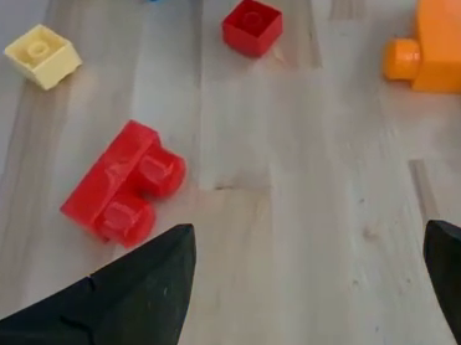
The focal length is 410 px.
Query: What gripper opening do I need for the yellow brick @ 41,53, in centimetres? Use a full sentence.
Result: The physical width of the yellow brick @ 41,53 comes out to 3.5 cm.
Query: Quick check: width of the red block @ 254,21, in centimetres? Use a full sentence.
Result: The red block @ 254,21 measures 3.6 cm across.
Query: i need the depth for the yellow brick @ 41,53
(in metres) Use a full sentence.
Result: From the viewpoint of this photo, the yellow brick @ 41,53 is 0.265 m away.
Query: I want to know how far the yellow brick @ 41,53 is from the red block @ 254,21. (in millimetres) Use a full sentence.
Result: distance from the yellow brick @ 41,53 to the red block @ 254,21 is roughly 144 mm
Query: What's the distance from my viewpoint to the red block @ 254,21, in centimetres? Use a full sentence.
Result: The red block @ 254,21 sits 28.8 cm from the camera.
